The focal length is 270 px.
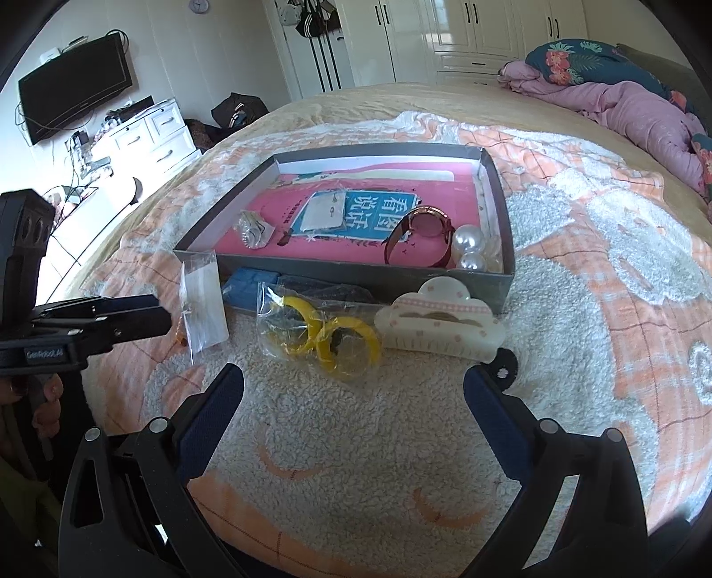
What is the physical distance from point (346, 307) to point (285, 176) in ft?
1.011

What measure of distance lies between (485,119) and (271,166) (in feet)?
1.751

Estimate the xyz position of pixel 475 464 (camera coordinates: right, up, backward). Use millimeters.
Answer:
(61, -85, -106)

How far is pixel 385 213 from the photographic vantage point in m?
0.264

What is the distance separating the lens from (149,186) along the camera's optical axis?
1094mm

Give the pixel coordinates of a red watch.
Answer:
[418, 236]

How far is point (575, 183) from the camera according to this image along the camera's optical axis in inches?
9.70

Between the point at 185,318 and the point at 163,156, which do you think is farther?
the point at 163,156

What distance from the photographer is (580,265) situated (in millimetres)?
166

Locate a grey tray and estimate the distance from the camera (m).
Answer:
[338, 272], 0.181 m

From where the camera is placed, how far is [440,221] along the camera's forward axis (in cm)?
21.1

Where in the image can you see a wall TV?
(76, 85)

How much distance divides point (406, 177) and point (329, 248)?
0.507 feet

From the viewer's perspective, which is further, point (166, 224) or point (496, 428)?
point (166, 224)

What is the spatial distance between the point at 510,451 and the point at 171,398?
0.704 ft

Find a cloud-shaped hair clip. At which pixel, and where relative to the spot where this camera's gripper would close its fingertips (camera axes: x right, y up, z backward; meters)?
(441,320), offset (0.049, 0.021, -0.021)

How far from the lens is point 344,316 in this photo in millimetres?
154

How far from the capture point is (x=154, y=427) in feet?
0.195

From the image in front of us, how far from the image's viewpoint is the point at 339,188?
0.313 metres

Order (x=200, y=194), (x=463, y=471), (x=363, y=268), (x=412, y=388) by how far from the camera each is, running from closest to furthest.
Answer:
(x=463, y=471)
(x=412, y=388)
(x=363, y=268)
(x=200, y=194)

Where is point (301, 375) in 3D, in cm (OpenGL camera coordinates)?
(-3.2, -5.1, -16.2)
